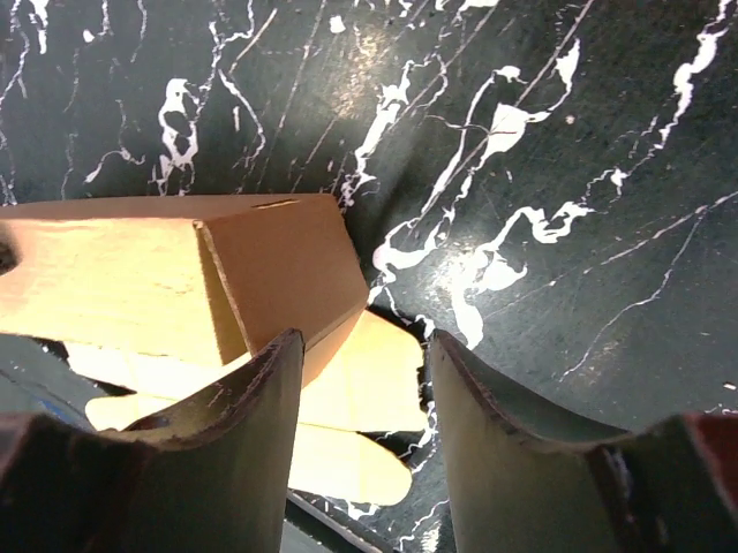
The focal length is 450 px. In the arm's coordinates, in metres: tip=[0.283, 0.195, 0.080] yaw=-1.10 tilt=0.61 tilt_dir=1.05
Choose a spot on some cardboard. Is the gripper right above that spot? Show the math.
Cardboard: pixel (193, 279)
Where the gripper would land: (423, 270)
Offset right in the image ≈ -0.049 m
Offset up in the image ≈ 0.022 m
Image right, in the arm's axes = (cos(yaw), sin(yaw)) = (cos(-1.10), sin(-1.10)) = (0.454, -0.891)
Image up, in the arm's axes = (-sin(yaw), cos(yaw)) = (0.891, 0.454)
Move = offset right × image right + offset up × image up = -0.049 × (0.454, -0.891) + 0.022 × (0.891, 0.454) = (-0.003, 0.054) m
Target = tip + move = (0.283, 0.195) + (-0.003, 0.054) = (0.280, 0.249) m
Length of the move = √((-0.003)² + 0.054²) = 0.054 m
Lined up (within 0.02 m)? 0.054 ≥ 0.02, so no
